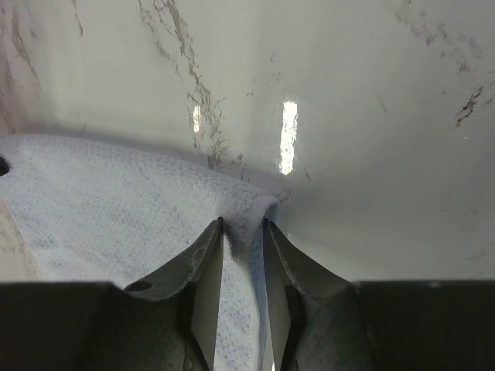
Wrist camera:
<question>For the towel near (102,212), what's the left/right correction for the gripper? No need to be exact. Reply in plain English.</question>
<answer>Laterally, the towel near (102,212) lies away from the gripper tips by 10 cm left.</answer>
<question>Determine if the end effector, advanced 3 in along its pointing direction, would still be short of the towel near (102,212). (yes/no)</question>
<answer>No</answer>
